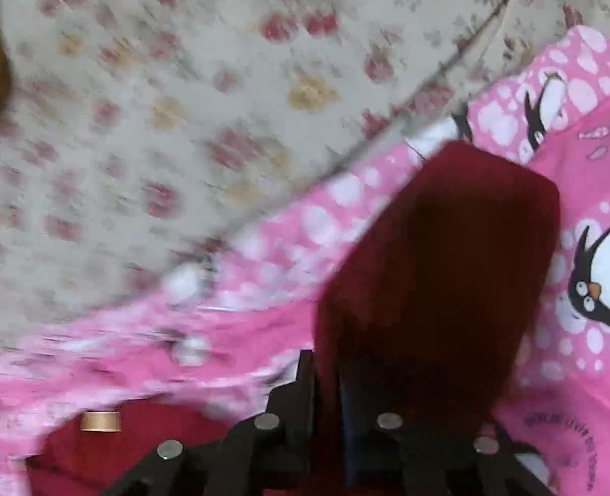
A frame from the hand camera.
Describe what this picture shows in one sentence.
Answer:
A black gripper holds a piece of dark red cloth above a pink fabric with cartoon penguins and white spots, which lies on a pale floral fabric.
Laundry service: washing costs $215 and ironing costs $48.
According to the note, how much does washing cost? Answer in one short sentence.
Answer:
Washing costs $215.
How far is the red garment near (442, 257) from point (236, 270), in m?
Answer:
Roughly 0.12 m in a straight line.
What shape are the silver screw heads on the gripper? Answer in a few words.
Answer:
Round, like small discs
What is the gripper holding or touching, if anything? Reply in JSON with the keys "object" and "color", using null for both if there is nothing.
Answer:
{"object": "cloth", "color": "dark red"}
The spot near (99, 421): less than 0.4 m from camera? True or false?
Answer:
True.
